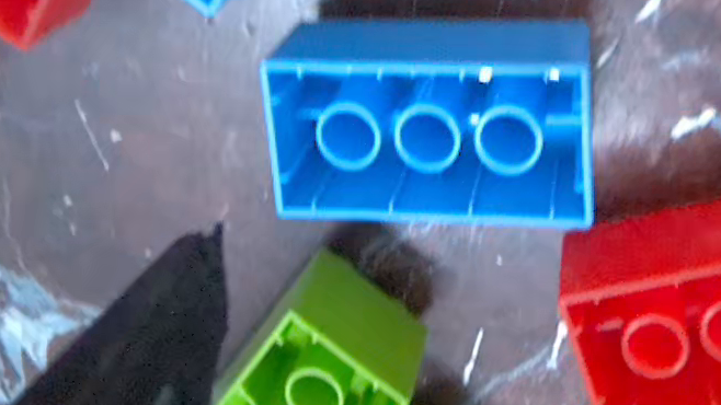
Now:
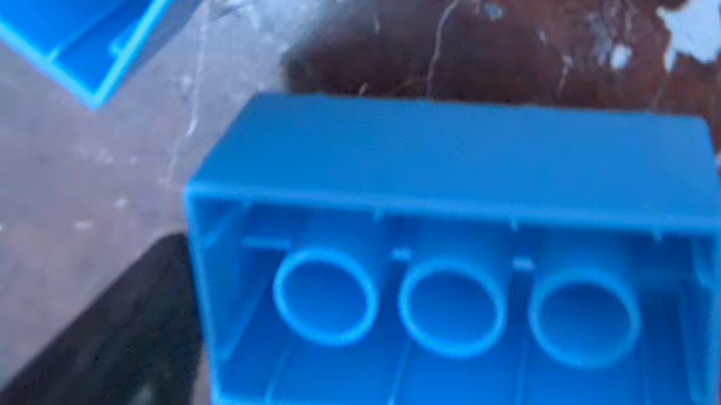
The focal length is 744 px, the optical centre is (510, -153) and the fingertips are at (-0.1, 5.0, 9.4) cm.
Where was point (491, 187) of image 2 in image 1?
[448, 54]
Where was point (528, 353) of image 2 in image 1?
[475, 167]
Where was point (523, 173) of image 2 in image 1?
[468, 44]
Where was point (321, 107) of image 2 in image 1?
[343, 25]
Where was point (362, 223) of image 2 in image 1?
[370, 85]
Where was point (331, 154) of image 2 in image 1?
[351, 41]
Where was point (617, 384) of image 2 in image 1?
[531, 183]
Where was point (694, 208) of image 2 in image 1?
[572, 59]
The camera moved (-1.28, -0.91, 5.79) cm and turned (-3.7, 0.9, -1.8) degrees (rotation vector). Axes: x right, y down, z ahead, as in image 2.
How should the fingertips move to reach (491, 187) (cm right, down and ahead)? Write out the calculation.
In image 1: (448, 54)
Lens distortion: small
With the camera's turn undone = (448, 54) rotated by (3.7, -0.9, 1.8) degrees = (432, 1)
Disparity in y = 1 - 187 = -186 px
Pixels from centre = 1 - (-153) = 154 px
Depth = (focal length × move down - pixels from centre × move ahead) / disparity = (744 × (-0.91) - 154 × 5.79) / (-186) = (-677.04 - 891.66) / (-186) = -1568.7 / (-186) = 8.4 cm
Right of the camera ≈ -0.2 cm
Down from the camera ≈ 3.6 cm
Offset = (right, down, depth) - fingertips = (-0.2, 3.6, 8.4) - (-0.1, 5.0, 9.4) = (-0.1, -1.4, -1.0) cm
Between the fingers? maybe
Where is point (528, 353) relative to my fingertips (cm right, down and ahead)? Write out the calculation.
In image 1: (475, 167)
Lens distortion: small
With the camera's turn undone = (475, 167) rotated by (3.7, -0.9, 1.8) degrees = (455, 110)
Disparity in y = 110 - 353 = -243 px
Pixels from centre = 110 - (-153) = 263 px
Depth = (focal length × move down - pixels from centre × move ahead) / disparity = (744 × (-0.91) - 263 × 5.79) / (-243) = (-677.04 - 1522.77) / (-243) = -2199.81 / (-243) = 9.1 cm
Right of the camera ≈ 0.2 cm
Down from the camera ≈ 5.8 cm
Offset = (right, down, depth) - fingertips = (0.2, 5.8, 9.1) - (-0.1, 5.0, 9.4) = (0.3, 0.8, -0.3) cm
Between the fingers? yes
